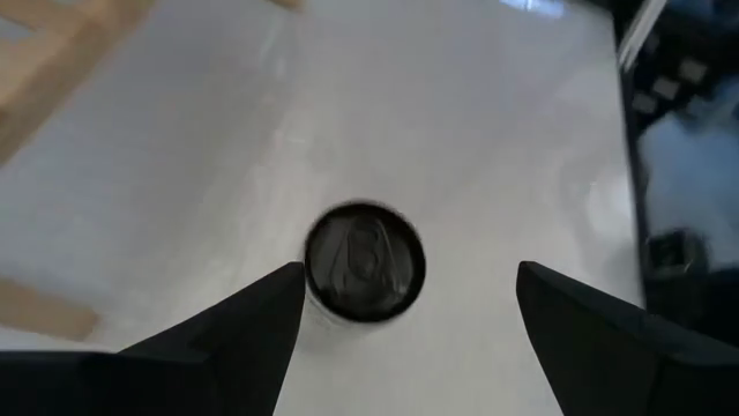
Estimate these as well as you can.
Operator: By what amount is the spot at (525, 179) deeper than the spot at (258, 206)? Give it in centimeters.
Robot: 8.8
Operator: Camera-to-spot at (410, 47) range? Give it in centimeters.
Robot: 44.8
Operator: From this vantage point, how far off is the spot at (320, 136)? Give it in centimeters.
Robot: 36.6
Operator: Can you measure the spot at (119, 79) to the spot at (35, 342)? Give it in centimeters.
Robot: 22.6
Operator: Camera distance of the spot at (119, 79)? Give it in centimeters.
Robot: 33.6
